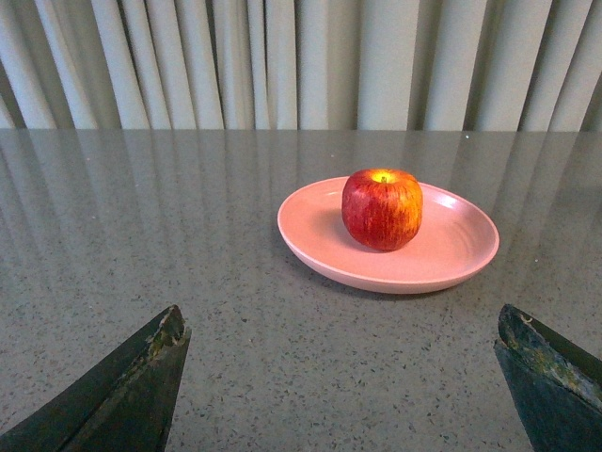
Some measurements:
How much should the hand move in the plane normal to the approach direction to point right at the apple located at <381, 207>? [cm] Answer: 5.5 right, 6.2 down
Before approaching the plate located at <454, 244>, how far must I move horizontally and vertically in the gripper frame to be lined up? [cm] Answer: 13.0 right, 10.9 down
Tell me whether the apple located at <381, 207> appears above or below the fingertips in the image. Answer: above
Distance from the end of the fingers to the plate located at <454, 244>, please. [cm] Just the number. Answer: 26.9
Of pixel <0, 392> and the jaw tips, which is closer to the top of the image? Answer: the jaw tips
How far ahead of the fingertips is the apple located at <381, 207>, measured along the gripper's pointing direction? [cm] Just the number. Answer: 18.7
